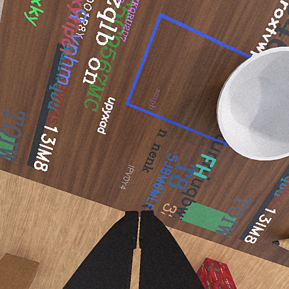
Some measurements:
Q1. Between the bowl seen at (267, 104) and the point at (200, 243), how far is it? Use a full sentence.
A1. The straight-line distance between the point at (200, 243) and the bowl seen at (267, 104) is 1461 mm.

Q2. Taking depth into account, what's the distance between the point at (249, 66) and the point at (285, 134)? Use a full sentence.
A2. The real-world distance between the point at (249, 66) and the point at (285, 134) is approximately 75 mm.

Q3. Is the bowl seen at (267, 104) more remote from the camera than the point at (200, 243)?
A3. No

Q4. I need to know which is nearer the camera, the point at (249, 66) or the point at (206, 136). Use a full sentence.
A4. Between the point at (249, 66) and the point at (206, 136), the lens is nearest to the point at (249, 66).

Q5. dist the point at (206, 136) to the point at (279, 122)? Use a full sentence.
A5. The vector from the point at (206, 136) to the point at (279, 122) has a length of 70 mm.

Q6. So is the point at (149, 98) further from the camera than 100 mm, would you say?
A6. Yes

